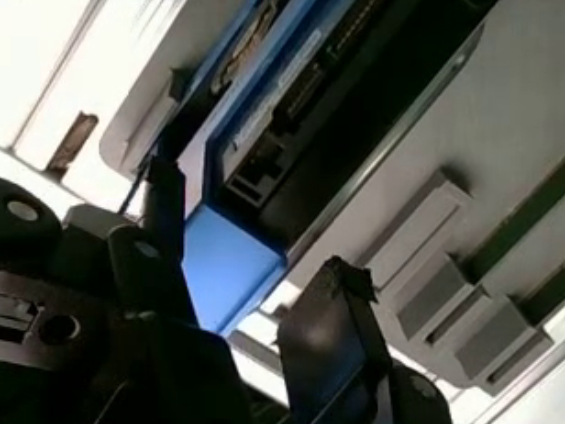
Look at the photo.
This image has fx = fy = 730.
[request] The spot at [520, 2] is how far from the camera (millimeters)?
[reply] Depth: 283 mm.
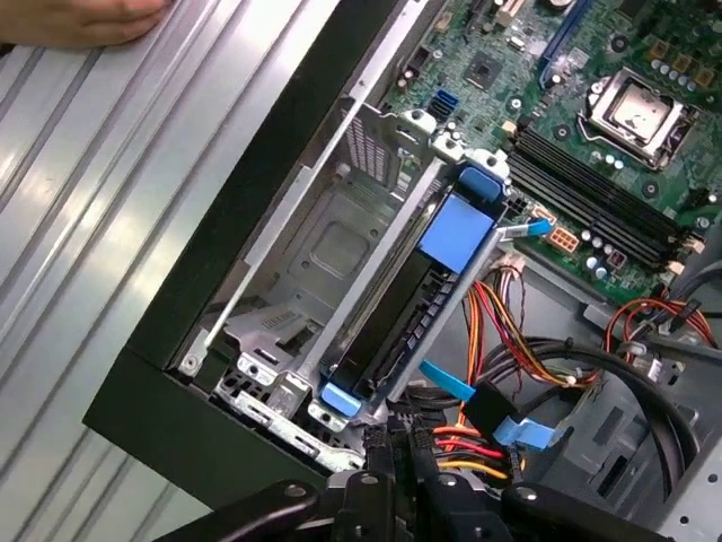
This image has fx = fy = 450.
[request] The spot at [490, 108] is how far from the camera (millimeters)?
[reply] Depth: 326 mm.
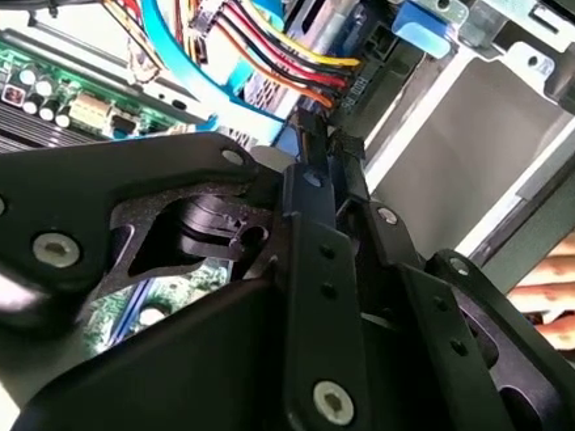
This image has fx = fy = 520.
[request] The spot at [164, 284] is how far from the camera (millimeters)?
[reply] Depth: 397 mm.
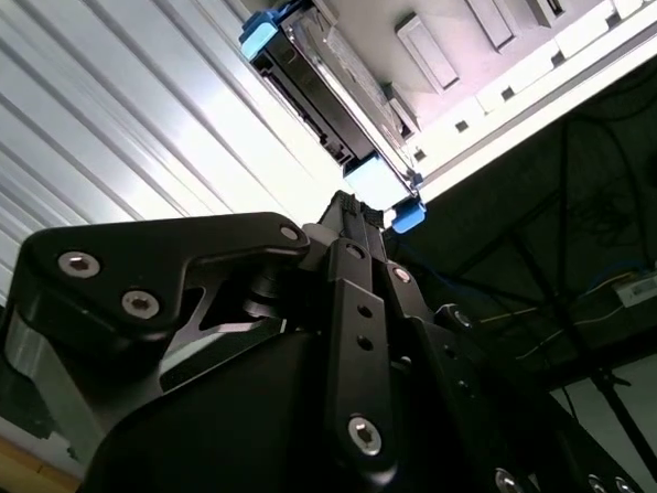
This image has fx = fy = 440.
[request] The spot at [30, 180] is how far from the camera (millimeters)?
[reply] Depth: 390 mm.
